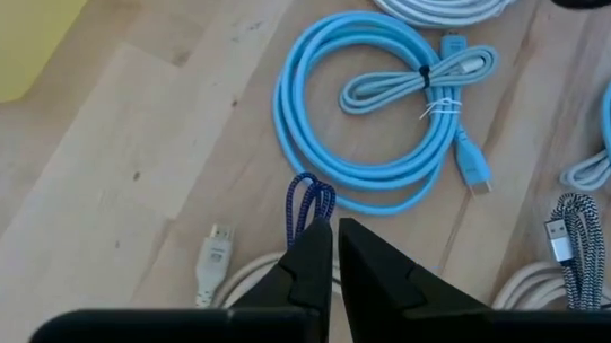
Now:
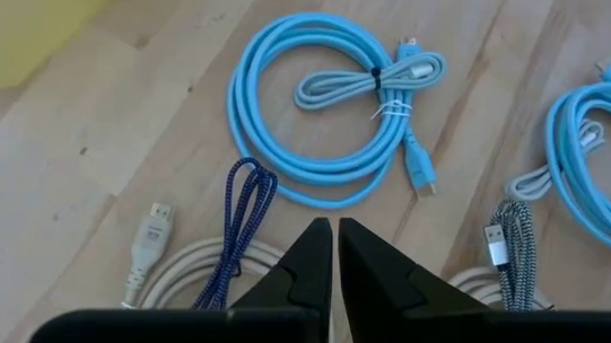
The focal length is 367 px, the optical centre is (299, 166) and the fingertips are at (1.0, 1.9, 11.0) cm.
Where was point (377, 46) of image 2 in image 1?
[423, 44]
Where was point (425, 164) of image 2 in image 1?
[478, 160]
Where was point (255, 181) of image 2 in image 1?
[313, 195]
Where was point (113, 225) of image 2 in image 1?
[174, 249]
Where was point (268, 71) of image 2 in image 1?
[312, 77]
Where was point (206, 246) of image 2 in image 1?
[267, 263]
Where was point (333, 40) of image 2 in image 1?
[379, 39]
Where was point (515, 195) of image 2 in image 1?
[573, 186]
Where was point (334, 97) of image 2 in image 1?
[382, 99]
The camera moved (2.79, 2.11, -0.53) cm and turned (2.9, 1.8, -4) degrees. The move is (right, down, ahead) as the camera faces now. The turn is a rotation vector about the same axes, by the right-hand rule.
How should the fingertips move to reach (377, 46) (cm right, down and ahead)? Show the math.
Same point in image 1: (423, 44)
Lens distortion: small
Corrected for the turn = (423, 44) rotated by (-2.9, -1.8, 4) degrees = (416, 74)
Parallax in x = 416 − 377 = 39 px
Pixels from centre = 416 − 299 = 117 px
Depth = (focal length × move right − pixels from centre × move ahead) / parallax = (367 × 2.79 − 117 × (-0.53)) / 39 = (1023.93 − (-62.01)) / 39 = 1085.94 / 39 = 27.8 cm
Right of the camera = (x − centre x) × depth / focal length = (377 − 299) × 27.8 / 367 = 5.9 cm
Down from the camera = (y − centre y) × depth / focal length = (46 − 166) × 27.8 / 367 = -9.1 cm
Offset = (right, down, depth) − fingertips = (5.9, -9.1, 27.8) − (1.0, 1.9, 11.0) = (4.9, -11.0, 16.8) cm
Between the fingers? no
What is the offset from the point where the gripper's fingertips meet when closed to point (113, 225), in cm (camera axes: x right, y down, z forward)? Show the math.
Same point in image 1: (174, 249)
Lens distortion: small
Corrected for the turn = (174, 249) rotated by (-2.9, -1.8, 4) degrees = (153, 260)
Parallax in x = 153 − 113 = 40 px
Pixels from centre = 153 − 299 = -146 px
Depth = (focal length × move right − pixels from centre × move ahead) / parallax = (367 × 2.79 − (-146) × (-0.53)) / 40 = (1023.93 − 77.38) / 40 = 946.55 / 40 = 23.7 cm
Right of the camera = (x − centre x) × depth / focal length = (113 − 299) × 23.7 / 367 = -12.0 cm
Down from the camera = (y − centre y) × depth / focal length = (225 − 166) × 23.7 / 367 = 3.8 cm
Offset = (right, down, depth) − fingertips = (-12.0, 3.8, 23.7) − (1.0, 1.9, 11.0) = (-13.0, 1.9, 12.7) cm
Between the fingers? no
